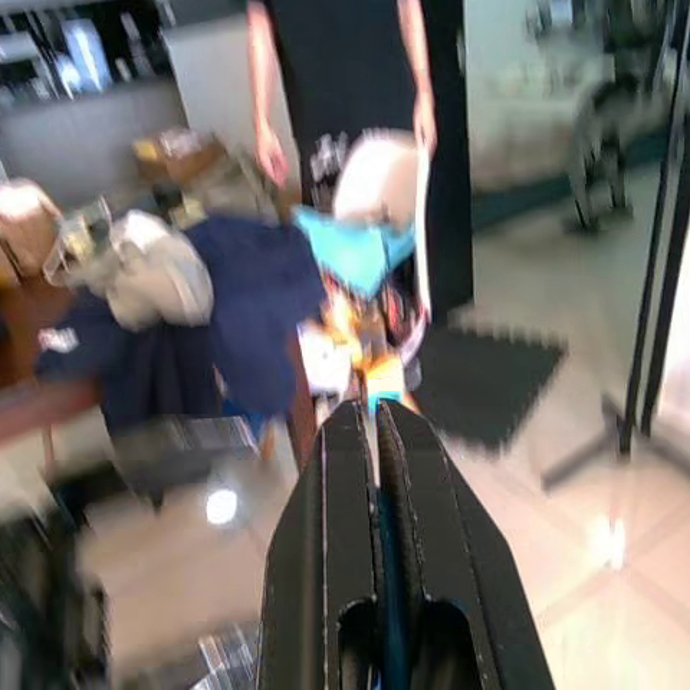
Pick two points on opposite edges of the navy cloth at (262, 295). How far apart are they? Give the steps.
True size: about 26.8 cm
Edge pixels: (246, 219), (287, 409)
Size in the image = sqrt((287 - 246)^2 + (409 - 219)^2) = 194 px
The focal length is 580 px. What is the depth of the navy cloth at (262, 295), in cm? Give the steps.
Distance = focal length * true size / size in the image = 580 * 26.8 / 194 = 80.1 cm
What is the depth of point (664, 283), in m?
1.039
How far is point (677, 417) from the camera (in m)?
1.146
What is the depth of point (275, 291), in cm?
76.9
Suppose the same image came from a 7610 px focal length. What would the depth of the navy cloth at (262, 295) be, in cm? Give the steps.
Distance = focal length * true size / size in the image = 7610 * 26.8 / 194 = 1051.3 cm
